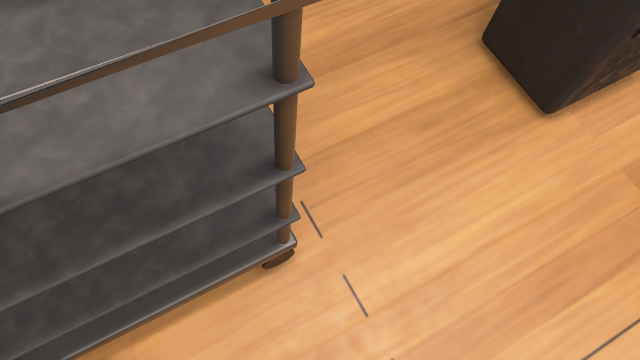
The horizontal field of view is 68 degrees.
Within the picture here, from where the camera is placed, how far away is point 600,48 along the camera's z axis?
1.36 m

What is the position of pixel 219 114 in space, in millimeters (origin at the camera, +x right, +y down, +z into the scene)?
(-123, -80, 582)

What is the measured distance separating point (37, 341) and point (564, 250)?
140.4cm

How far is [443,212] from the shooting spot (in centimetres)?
148.1

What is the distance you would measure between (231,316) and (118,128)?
0.86 meters

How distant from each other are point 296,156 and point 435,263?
73.8 cm

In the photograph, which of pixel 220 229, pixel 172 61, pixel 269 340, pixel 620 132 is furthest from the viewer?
pixel 620 132

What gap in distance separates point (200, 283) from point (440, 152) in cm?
87.6

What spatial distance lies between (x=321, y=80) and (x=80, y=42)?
1.11m

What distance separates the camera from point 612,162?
5.273ft

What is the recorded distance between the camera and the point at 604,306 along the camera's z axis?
1391 mm

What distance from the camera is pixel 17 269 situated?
2.390 feet

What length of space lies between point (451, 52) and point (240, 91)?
4.436 ft

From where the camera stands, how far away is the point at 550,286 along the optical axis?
55.29 inches

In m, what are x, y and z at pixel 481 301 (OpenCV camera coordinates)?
(0.466, 0.350, 1.370)

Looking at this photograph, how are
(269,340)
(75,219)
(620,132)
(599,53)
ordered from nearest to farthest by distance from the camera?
(75,219), (269,340), (599,53), (620,132)

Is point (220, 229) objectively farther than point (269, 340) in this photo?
No

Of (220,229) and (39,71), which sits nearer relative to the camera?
(39,71)

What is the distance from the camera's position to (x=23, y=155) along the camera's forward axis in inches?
21.25

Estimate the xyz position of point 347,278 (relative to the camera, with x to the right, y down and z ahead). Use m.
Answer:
(0.079, 0.284, 1.369)

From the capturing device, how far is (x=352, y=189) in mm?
1492

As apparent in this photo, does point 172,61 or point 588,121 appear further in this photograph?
point 588,121

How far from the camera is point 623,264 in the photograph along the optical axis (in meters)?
1.45
